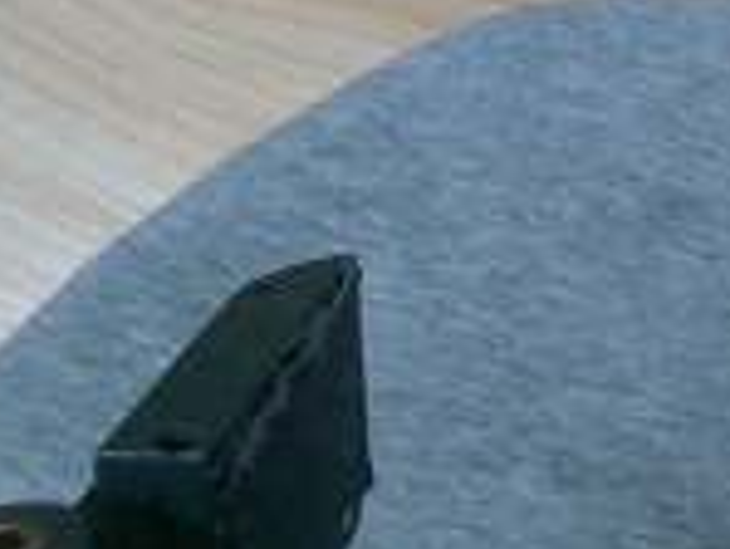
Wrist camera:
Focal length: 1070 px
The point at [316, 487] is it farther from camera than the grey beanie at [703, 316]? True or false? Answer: false
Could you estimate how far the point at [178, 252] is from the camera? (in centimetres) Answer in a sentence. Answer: In camera coordinates, the point at [178, 252] has a depth of 16.3 centimetres.
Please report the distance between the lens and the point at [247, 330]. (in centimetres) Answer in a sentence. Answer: In this image, the depth of the point at [247, 330] is roughly 8.7 centimetres.
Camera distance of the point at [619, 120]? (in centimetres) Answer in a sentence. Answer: In camera coordinates, the point at [619, 120] has a depth of 17.0 centimetres.
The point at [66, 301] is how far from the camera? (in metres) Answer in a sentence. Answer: Seen from the camera, the point at [66, 301] lies at a depth of 0.160 metres.
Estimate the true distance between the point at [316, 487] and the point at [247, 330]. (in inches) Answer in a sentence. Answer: The actual distance between the point at [316, 487] and the point at [247, 330] is close to 0.5 inches.
